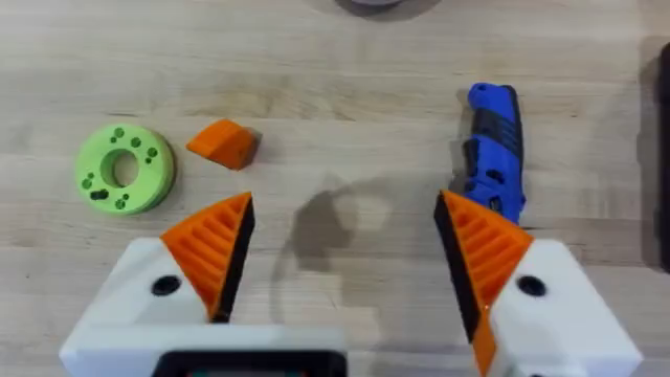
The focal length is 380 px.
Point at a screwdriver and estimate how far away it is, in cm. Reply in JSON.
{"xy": [493, 149], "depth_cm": 34.7}
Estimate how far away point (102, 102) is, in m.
0.392
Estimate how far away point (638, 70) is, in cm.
38.9
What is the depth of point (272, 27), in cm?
39.7
